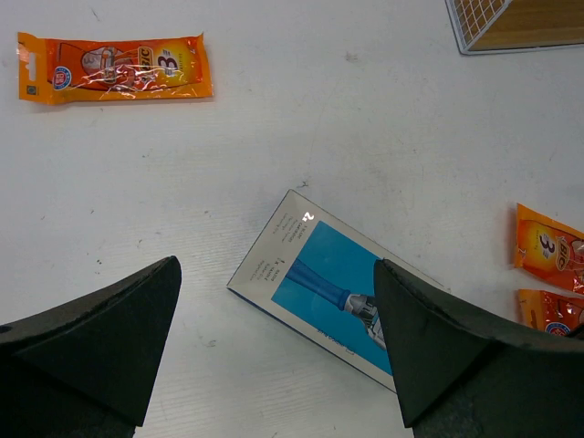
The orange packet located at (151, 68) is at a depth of 15 inches.
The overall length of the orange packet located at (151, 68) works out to 7 inches.
